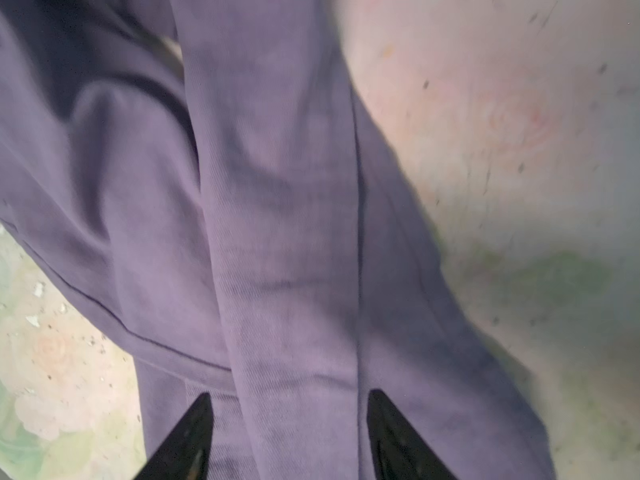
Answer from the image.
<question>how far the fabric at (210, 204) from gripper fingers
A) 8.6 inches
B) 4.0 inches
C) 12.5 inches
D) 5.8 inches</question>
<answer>B) 4.0 inches</answer>
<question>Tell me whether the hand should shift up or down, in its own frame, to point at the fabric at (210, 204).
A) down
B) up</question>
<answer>B) up</answer>
